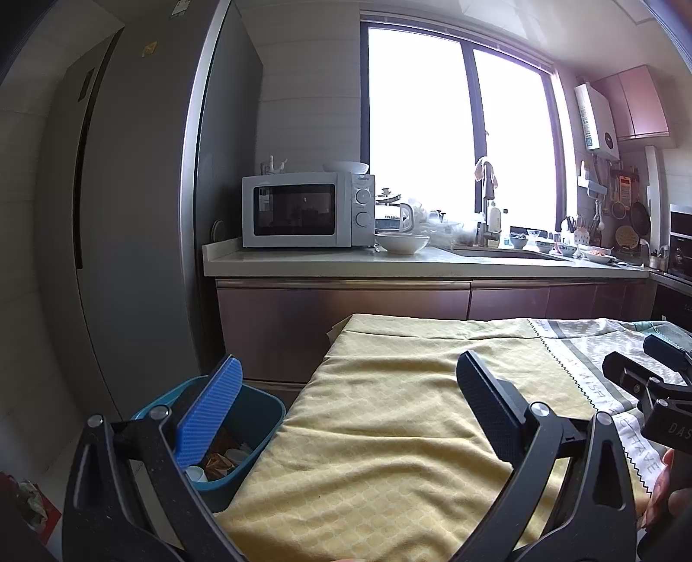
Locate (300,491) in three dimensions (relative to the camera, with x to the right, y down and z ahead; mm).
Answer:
(-36, 158, 150)

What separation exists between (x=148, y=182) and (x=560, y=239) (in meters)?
2.117

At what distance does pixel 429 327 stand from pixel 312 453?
13.24 inches

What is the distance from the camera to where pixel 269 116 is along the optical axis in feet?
3.536

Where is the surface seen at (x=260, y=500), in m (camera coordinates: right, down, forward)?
(-0.064, 0.161, 0.136)

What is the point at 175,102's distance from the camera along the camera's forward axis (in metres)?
0.474

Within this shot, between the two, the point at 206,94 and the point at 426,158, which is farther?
the point at 426,158

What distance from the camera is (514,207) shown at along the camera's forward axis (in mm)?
1377

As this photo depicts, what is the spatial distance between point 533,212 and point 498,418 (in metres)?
1.817

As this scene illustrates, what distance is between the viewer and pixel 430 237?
1141 mm

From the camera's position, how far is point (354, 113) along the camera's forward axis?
1.110 m

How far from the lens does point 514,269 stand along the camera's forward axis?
27.87 inches

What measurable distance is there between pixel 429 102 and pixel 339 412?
156.5 centimetres

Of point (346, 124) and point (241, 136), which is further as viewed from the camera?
point (346, 124)

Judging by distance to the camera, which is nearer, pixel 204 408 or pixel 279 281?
pixel 204 408

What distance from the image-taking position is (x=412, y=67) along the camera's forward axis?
115.9 cm

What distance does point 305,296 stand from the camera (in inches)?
27.30
